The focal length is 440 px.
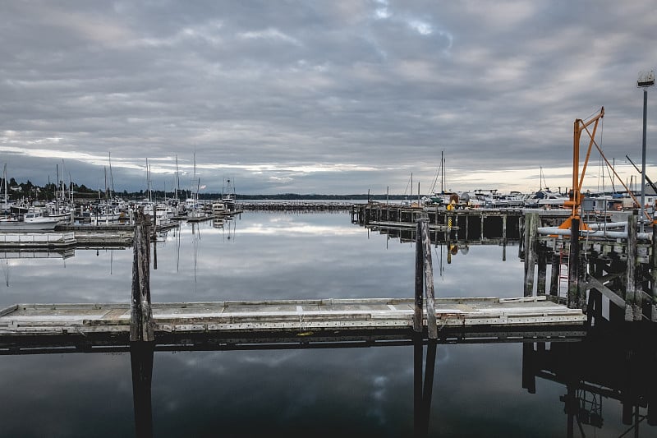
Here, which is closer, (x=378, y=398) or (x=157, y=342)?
(x=378, y=398)

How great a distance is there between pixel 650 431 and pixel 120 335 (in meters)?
17.5

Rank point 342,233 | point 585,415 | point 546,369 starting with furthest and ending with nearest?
1. point 342,233
2. point 546,369
3. point 585,415

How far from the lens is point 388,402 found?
14.2 meters

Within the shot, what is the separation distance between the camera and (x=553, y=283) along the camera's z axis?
2067cm

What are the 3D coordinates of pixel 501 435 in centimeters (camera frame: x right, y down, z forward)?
(484, 607, 1240)

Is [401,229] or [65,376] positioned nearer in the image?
[65,376]

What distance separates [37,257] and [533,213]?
47.3m

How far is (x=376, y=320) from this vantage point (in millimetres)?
16297

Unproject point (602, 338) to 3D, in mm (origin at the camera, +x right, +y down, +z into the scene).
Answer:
(11525, 5046, 18625)

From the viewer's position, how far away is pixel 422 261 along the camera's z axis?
16.1 meters

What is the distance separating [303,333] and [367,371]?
2717 millimetres

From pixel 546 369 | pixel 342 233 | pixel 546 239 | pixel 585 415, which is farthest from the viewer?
pixel 342 233

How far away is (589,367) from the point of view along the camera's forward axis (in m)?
16.4

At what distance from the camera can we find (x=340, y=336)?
1717 cm

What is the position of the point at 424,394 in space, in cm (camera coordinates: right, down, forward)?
(324, 587, 1486)

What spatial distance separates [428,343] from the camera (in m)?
17.2

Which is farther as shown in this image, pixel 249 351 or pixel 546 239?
pixel 546 239

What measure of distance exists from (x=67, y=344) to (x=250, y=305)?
7013 millimetres

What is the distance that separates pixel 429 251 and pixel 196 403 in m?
9.32

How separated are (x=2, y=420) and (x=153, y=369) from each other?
173 inches

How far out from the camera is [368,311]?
17750mm

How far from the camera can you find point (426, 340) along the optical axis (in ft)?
57.6
